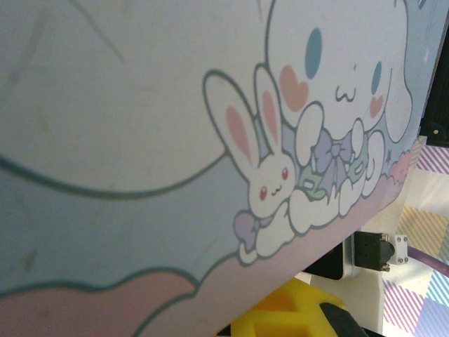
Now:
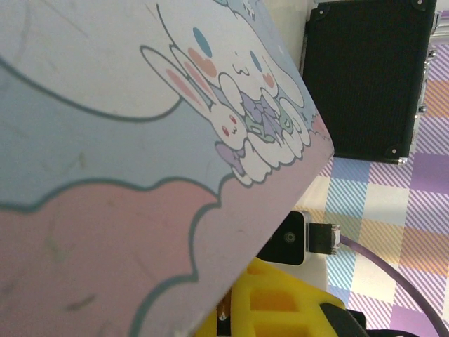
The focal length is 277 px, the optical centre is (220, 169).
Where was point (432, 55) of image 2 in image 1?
out of view
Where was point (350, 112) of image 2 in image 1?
out of view
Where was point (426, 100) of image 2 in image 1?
out of view
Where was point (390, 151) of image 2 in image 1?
out of view
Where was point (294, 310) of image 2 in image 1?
on the gripper
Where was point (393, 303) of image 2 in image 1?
out of view
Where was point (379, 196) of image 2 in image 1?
out of view
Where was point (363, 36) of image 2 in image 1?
out of view
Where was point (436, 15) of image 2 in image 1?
out of view
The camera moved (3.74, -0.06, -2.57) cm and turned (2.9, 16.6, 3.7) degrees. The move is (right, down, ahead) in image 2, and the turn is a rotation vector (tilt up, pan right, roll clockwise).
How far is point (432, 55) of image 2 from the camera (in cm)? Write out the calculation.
Match in image 1: out of view, so can't triangulate
Estimated depth: about 47.1 cm
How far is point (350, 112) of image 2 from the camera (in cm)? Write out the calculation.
Match in image 1: out of view, so can't triangulate
Estimated depth: about 52.2 cm
